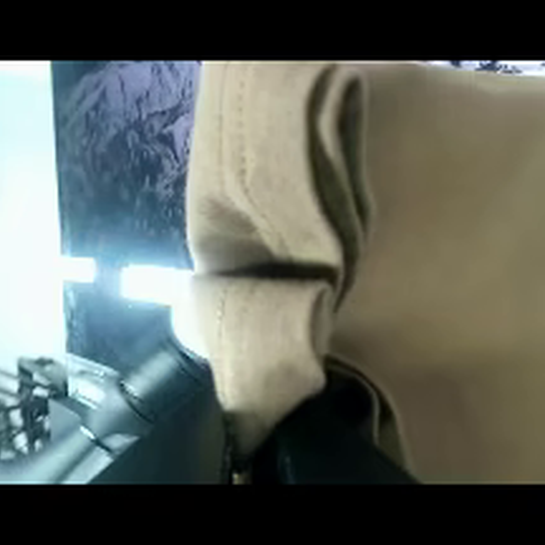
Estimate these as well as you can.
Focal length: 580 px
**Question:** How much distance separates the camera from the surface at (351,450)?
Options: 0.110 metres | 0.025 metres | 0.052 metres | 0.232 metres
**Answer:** 0.110 metres

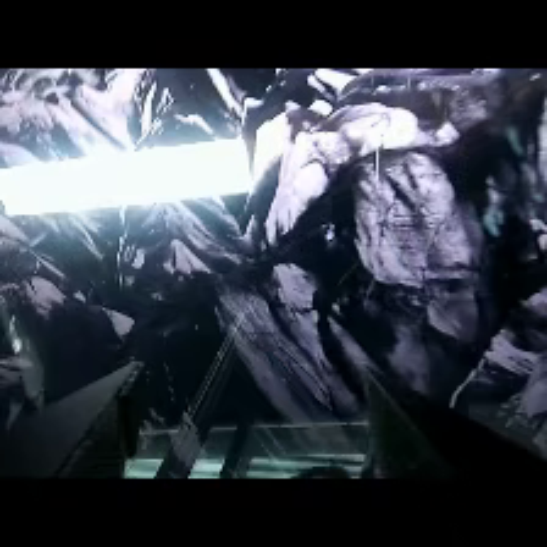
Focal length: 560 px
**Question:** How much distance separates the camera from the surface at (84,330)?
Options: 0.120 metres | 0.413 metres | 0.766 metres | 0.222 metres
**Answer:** 0.413 metres

